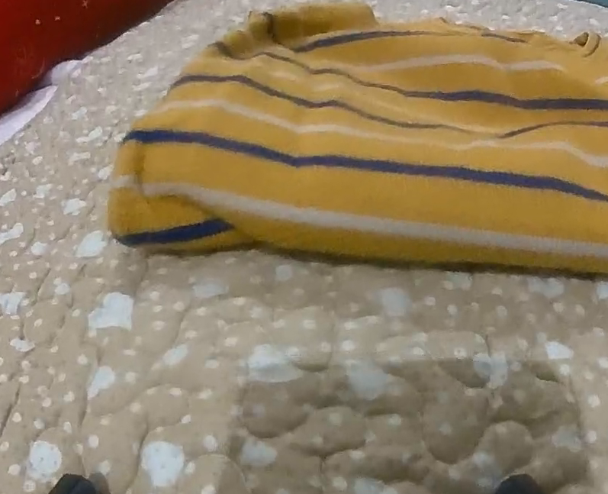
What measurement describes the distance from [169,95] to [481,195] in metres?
0.130

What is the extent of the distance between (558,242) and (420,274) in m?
0.048

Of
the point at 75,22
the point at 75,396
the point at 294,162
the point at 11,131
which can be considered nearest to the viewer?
the point at 75,396

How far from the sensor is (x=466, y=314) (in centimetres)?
13.8

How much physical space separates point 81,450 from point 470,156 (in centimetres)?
14.8

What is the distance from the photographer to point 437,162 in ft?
0.485

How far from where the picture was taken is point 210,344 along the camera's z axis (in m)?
0.133

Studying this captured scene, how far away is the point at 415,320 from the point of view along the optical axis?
0.450ft

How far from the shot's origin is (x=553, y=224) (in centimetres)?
13.4

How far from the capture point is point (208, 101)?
175 mm

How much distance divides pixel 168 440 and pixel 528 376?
100 mm

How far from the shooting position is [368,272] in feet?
0.509

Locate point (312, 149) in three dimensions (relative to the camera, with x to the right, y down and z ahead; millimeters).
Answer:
(3, -33, 157)

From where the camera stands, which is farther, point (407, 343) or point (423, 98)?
point (423, 98)

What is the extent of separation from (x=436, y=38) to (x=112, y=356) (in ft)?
0.669

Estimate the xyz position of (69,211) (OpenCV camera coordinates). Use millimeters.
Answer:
(-113, -21, 207)

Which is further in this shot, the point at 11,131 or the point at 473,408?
the point at 11,131

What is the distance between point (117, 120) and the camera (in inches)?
11.03

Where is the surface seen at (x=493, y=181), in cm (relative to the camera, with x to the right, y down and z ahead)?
(6.0, -2.3, 14.0)

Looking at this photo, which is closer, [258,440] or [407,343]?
[258,440]

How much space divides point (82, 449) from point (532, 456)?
0.118 meters

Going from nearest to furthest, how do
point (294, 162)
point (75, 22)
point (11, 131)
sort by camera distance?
point (294, 162) → point (11, 131) → point (75, 22)

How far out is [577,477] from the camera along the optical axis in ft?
0.303
